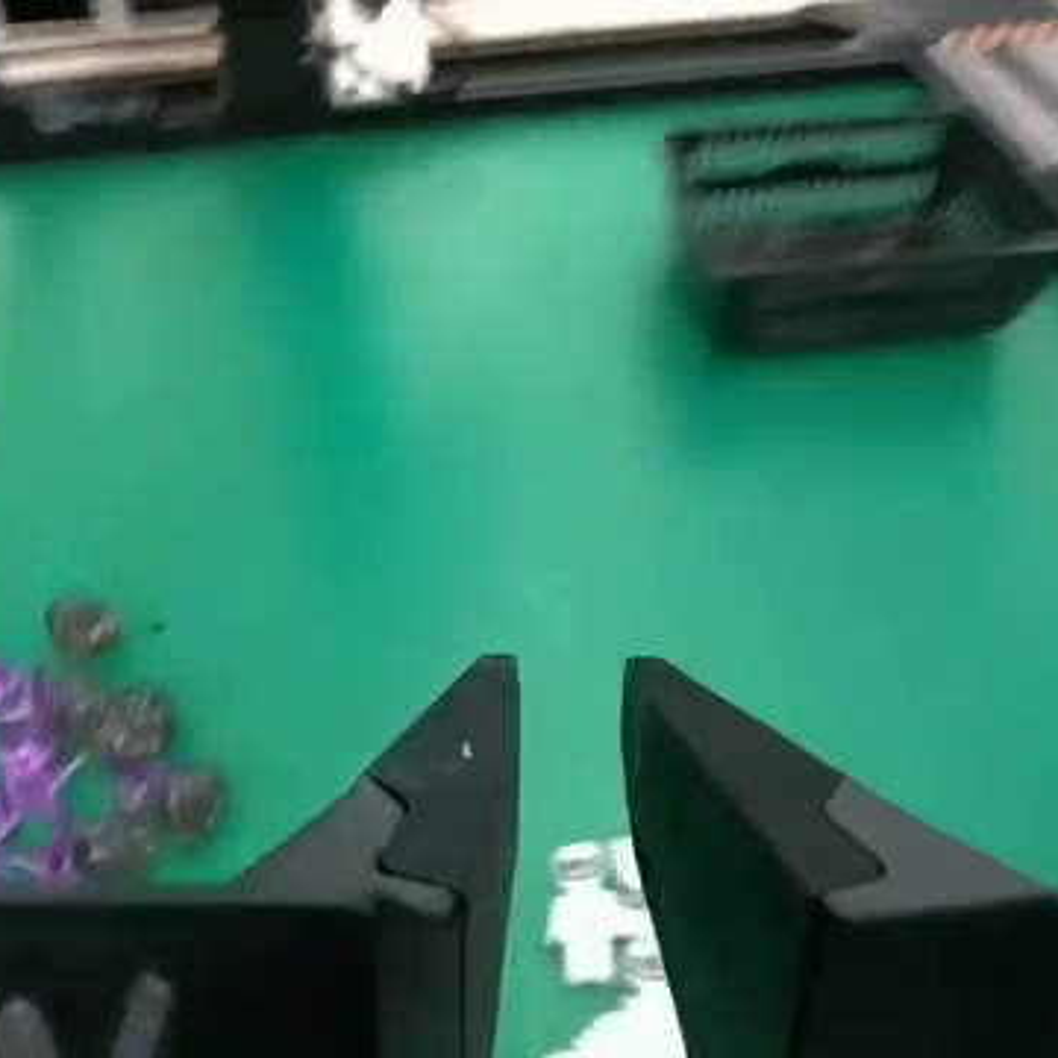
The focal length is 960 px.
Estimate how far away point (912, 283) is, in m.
0.390
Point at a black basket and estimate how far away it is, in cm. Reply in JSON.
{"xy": [909, 210], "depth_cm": 46.8}
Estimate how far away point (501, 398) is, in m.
0.391
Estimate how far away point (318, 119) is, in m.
0.533
